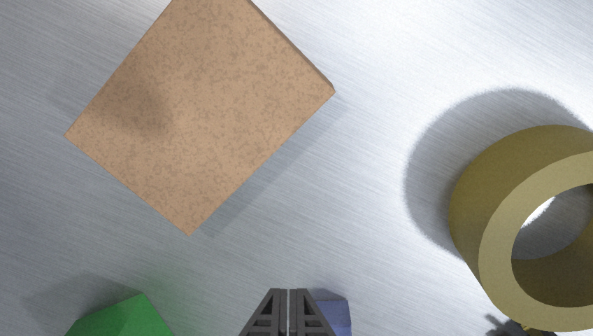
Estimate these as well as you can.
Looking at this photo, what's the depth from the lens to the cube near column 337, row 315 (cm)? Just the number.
26.9
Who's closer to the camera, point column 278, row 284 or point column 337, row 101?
point column 337, row 101
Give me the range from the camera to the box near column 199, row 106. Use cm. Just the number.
20.6
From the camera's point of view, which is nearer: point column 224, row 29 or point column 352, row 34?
point column 224, row 29
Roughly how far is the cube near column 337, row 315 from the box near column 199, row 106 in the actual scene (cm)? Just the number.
16.4
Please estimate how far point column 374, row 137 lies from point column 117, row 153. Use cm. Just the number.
14.6
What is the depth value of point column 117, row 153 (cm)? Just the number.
21.6
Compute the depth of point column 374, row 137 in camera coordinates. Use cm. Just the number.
24.3
